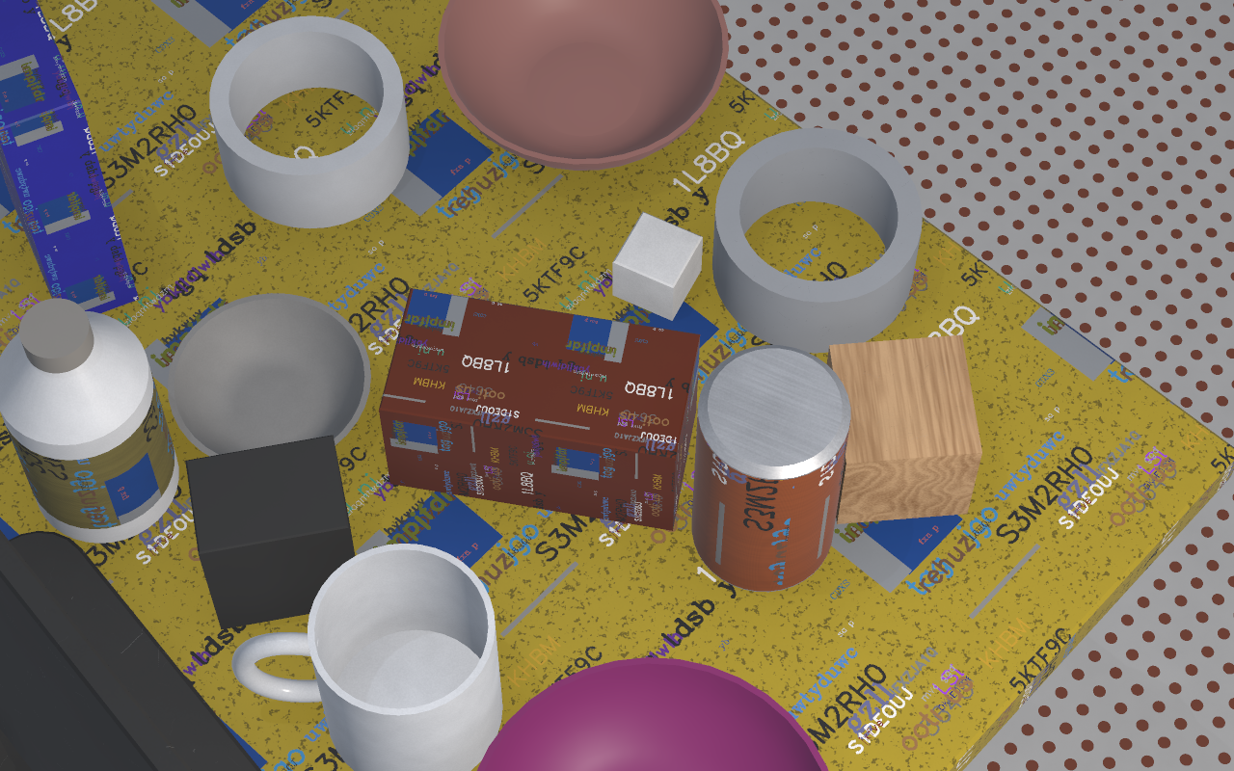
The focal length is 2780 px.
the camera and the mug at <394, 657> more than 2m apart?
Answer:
no
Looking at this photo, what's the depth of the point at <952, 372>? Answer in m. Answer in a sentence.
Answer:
Measured from the camera, the point at <952, 372> is 1.27m away.
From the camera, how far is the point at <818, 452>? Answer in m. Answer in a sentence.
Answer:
The z-distance from the camera to the point at <818, 452> is 1.19m.
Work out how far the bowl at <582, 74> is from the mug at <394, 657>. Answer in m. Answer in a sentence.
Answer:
Measured in 3D, the distance from the bowl at <582, 74> to the mug at <394, 657> is 0.33m.
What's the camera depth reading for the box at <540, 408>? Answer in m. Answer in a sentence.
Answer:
Looking through the camera, the box at <540, 408> is about 1.25m away.
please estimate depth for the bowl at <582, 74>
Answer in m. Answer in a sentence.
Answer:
The bowl at <582, 74> is at a depth of 1.43m.
